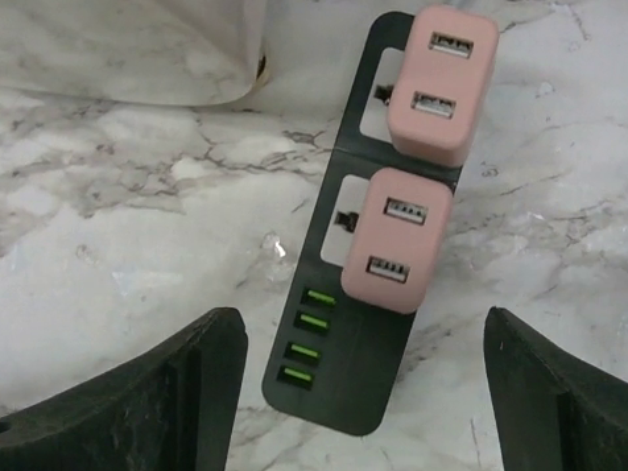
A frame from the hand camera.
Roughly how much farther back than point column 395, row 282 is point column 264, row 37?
The range offset of point column 264, row 37 beyond point column 395, row 282 is 8.6 cm.
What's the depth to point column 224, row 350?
The distance from the camera to point column 224, row 350 is 13.3 cm.
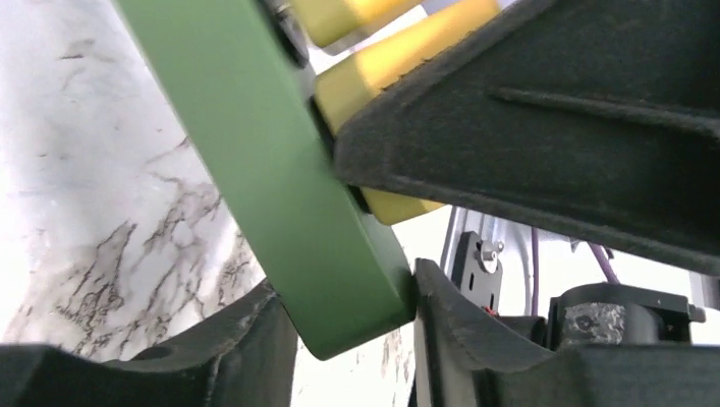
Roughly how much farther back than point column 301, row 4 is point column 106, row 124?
The range offset of point column 106, row 124 beyond point column 301, row 4 is 7.4 cm.
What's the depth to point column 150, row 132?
The distance from the camera to point column 150, row 132 is 18.5 cm.
